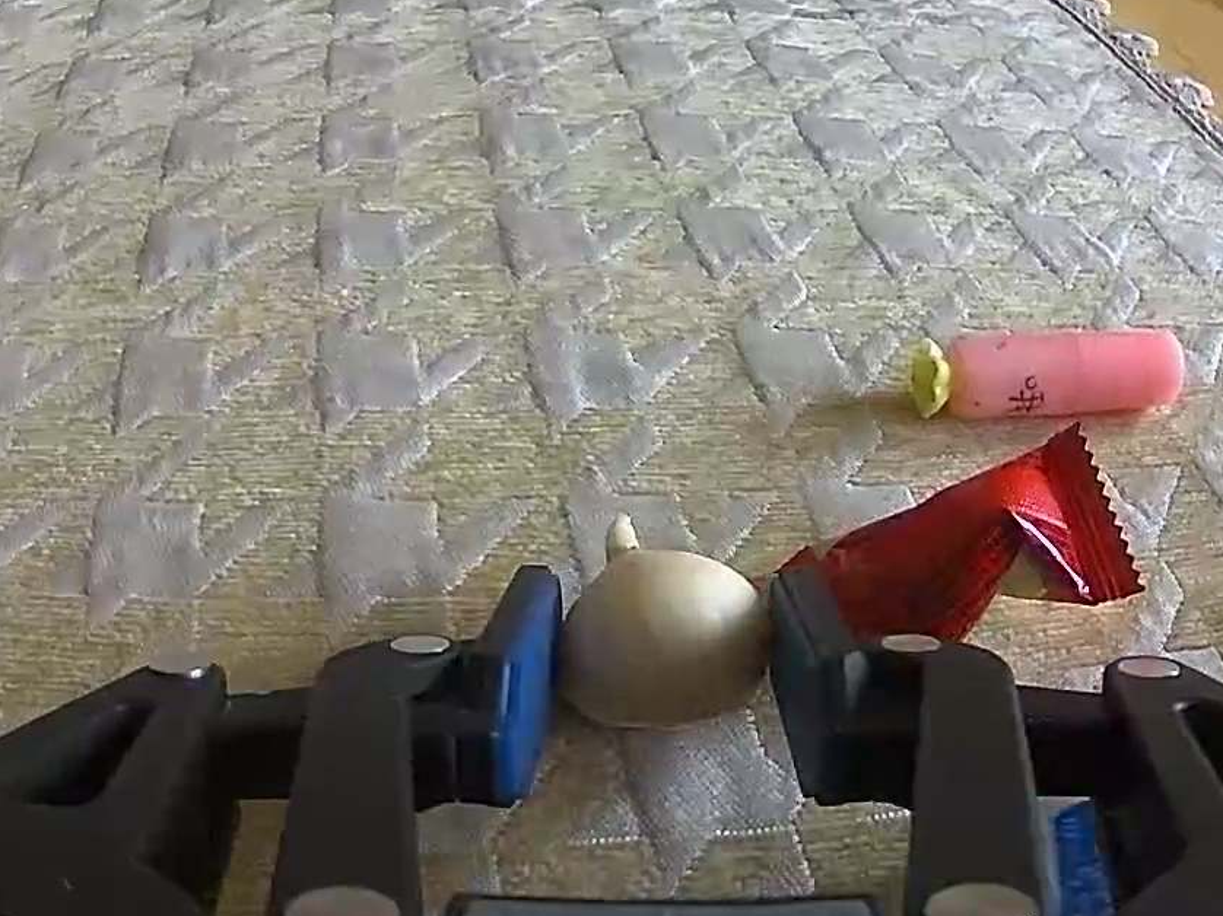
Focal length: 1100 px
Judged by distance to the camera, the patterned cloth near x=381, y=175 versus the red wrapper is farther.
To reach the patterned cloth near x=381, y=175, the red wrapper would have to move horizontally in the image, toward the left.
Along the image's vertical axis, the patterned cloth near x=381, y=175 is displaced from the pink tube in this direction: up.
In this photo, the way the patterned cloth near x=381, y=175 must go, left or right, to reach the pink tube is right.
